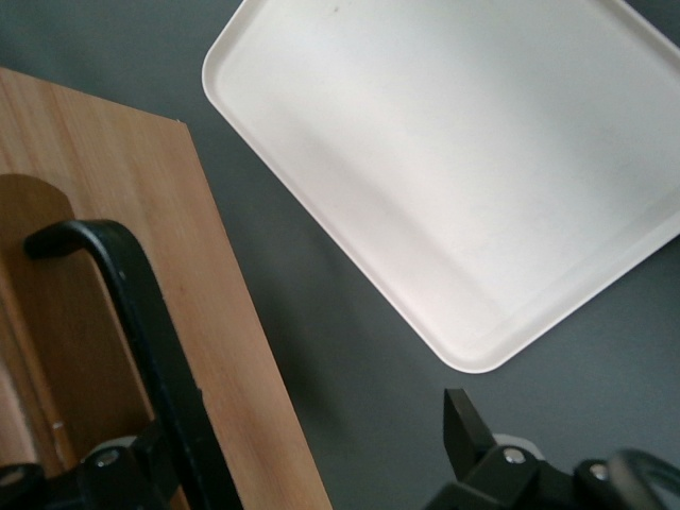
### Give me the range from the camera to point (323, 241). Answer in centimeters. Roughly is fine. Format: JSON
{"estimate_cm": 38}

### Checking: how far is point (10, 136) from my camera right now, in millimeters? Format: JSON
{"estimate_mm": 144}

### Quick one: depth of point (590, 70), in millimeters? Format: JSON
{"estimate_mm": 298}

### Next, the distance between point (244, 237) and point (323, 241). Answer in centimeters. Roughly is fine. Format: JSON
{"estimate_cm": 8}

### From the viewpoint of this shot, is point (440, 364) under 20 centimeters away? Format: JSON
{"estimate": false}

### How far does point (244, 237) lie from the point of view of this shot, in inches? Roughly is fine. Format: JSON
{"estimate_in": 16}

